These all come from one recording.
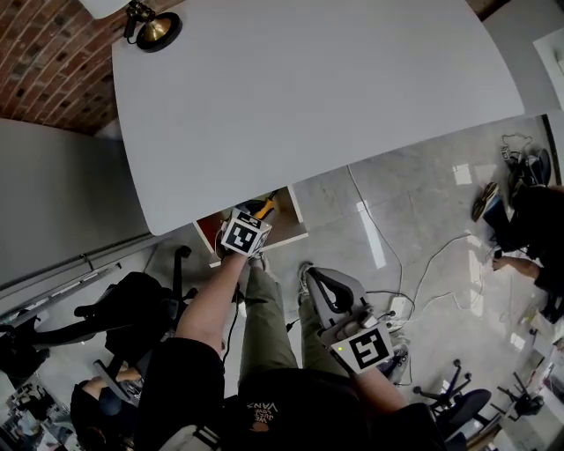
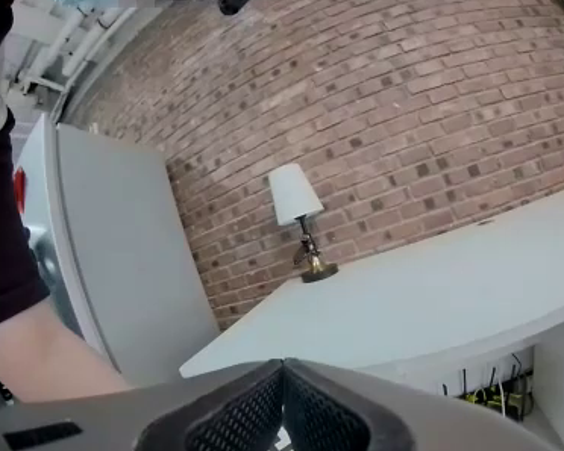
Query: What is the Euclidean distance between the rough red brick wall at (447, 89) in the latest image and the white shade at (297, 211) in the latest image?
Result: 73.9 centimeters.
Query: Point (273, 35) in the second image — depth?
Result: 88.9 centimeters.
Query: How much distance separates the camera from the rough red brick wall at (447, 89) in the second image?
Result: 68.4 centimeters.
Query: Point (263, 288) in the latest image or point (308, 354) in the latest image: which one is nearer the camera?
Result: Point (308, 354) in the latest image.
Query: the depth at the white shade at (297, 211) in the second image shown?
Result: 71.5 centimeters.
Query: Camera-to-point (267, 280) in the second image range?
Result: 95.5 centimeters.
